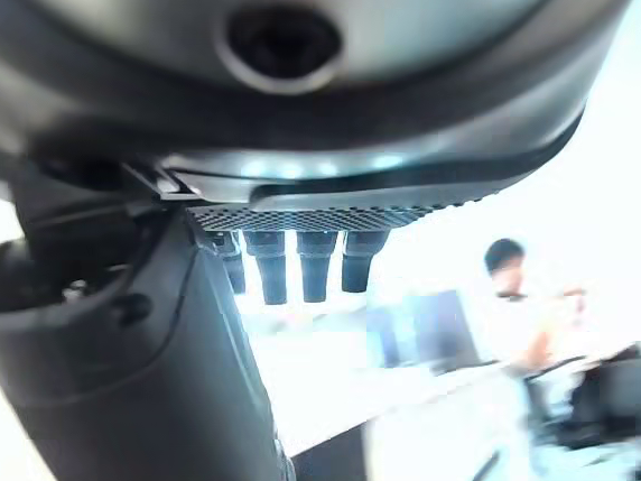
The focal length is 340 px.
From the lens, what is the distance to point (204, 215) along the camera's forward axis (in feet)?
0.28

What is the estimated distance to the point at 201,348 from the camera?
62 millimetres

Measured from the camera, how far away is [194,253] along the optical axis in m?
0.07

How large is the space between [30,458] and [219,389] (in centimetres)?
35.2

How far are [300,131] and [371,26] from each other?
1.6cm

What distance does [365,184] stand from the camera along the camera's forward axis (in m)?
0.06

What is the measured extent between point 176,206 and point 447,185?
5.2cm

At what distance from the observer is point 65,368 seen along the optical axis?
5.0 cm

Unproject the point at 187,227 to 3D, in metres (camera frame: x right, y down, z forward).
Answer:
(-0.026, -0.003, 0.066)

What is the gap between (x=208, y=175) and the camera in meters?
0.06

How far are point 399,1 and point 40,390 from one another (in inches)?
2.92

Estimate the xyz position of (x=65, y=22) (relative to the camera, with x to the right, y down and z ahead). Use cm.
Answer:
(-3.1, -2.7, 4.1)

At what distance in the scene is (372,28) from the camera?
1.75 inches

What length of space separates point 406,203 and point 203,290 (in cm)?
4.5

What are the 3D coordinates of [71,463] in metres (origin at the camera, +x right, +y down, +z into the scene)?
(-0.043, 0.039, 0.056)

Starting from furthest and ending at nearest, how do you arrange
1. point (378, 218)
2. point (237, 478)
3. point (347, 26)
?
point (378, 218) → point (237, 478) → point (347, 26)

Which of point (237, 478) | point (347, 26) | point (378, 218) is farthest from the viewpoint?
point (378, 218)

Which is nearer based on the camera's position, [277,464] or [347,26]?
[347,26]

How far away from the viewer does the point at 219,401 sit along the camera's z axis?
0.214 feet

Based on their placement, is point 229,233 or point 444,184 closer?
point 444,184

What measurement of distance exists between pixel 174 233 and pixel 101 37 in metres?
0.03

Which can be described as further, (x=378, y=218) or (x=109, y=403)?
(x=378, y=218)

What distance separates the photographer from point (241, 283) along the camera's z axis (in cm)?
15.8
